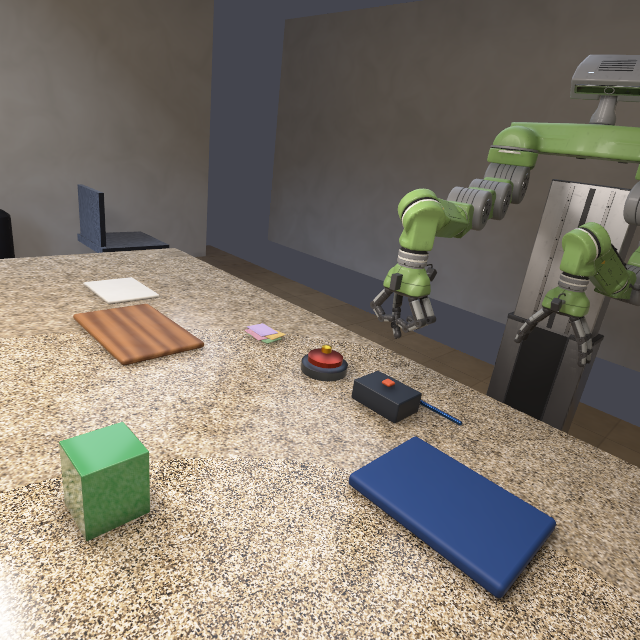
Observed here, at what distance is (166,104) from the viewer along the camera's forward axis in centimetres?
486.7

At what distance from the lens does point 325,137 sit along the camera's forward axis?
6.015 m

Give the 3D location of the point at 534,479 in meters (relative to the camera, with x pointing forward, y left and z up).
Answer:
(0.865, -0.405, -0.301)

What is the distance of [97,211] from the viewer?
3484 mm

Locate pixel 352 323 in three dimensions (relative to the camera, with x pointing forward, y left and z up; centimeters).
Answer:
(419.0, -29.7, -3.2)

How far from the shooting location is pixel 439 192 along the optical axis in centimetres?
497.7

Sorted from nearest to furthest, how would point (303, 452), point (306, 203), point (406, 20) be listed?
point (303, 452) → point (406, 20) → point (306, 203)

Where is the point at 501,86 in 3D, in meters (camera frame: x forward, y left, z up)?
(4.336, -1.716, 2.208)

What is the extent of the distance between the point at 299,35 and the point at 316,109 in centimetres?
100.0

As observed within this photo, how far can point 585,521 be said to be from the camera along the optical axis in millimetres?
775

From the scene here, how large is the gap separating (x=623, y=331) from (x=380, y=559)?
13.670 ft

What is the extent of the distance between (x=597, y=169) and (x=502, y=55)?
1.414 meters

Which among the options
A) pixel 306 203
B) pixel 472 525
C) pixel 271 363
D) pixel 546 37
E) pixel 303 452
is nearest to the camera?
pixel 472 525

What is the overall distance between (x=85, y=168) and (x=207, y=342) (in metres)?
4.149

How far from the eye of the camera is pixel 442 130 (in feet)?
15.858

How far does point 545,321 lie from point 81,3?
4.760m

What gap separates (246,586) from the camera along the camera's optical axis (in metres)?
0.588

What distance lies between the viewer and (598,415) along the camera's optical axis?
3.104m

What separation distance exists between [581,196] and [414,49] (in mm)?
4347

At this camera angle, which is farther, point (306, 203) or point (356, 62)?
point (306, 203)

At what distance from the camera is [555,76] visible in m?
4.002

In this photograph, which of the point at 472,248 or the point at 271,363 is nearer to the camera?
the point at 271,363

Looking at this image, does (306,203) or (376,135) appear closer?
(376,135)
